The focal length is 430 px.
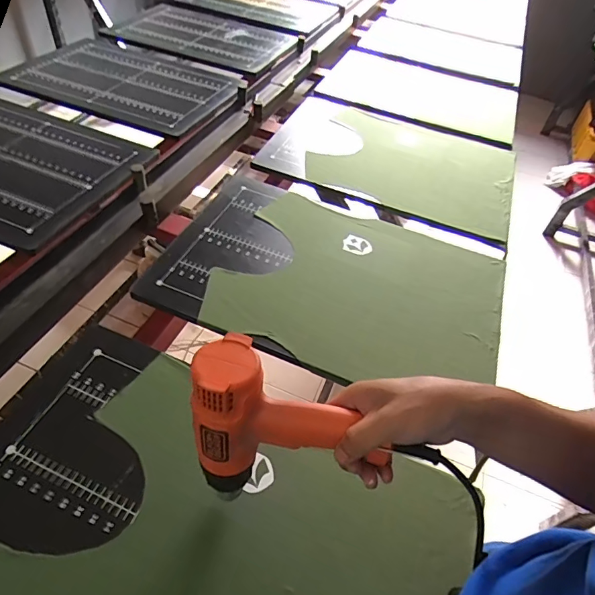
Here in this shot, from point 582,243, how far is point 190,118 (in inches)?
91.37

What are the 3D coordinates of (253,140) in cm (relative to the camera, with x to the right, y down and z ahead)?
(-13.7, -48.5, 132.8)

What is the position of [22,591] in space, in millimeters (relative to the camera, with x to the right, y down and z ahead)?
(-280, 299, 438)

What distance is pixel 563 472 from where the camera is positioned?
377mm

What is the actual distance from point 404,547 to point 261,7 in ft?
7.370

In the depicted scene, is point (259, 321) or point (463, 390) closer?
point (463, 390)

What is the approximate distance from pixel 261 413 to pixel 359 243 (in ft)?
1.798

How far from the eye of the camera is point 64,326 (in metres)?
1.749

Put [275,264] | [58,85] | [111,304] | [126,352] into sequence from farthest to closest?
[111,304]
[58,85]
[275,264]
[126,352]

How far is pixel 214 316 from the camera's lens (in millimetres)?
709

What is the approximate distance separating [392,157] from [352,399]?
862mm

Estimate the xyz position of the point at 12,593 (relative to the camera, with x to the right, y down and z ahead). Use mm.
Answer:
(-289, 300, 435)

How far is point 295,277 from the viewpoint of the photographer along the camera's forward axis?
2.566 feet

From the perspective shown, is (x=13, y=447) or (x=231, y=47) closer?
(x=13, y=447)

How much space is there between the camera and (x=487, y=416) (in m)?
0.359

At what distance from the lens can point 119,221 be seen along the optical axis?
31.57 inches

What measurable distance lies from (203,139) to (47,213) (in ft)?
1.481

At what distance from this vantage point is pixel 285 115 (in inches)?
62.30

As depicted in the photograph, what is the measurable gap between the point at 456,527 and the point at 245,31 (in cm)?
186.4

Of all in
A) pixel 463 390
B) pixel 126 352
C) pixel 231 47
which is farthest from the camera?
pixel 231 47

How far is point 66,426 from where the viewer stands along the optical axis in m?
0.553

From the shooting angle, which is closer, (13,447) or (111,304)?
(13,447)

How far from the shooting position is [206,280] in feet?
2.484
